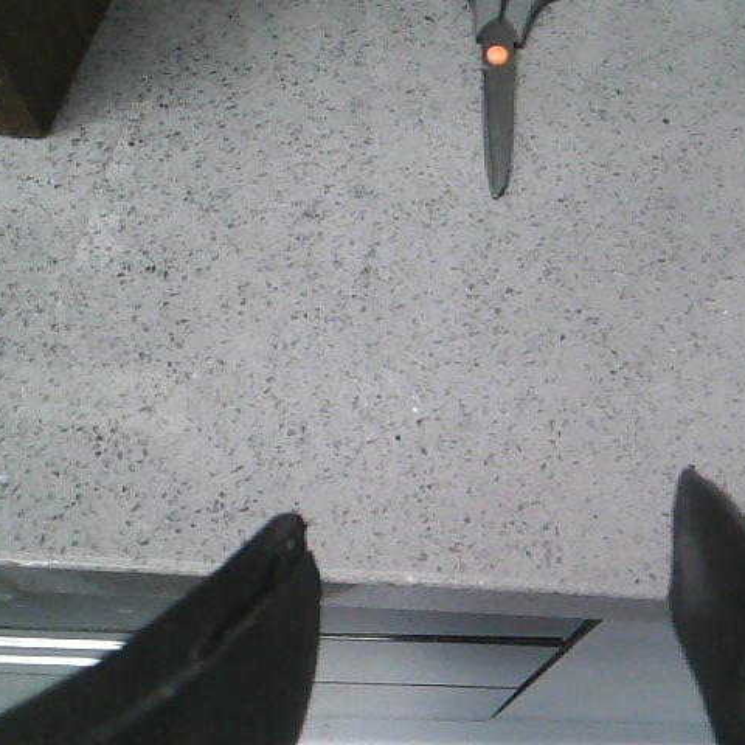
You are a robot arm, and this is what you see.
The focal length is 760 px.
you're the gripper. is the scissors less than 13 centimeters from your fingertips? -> No
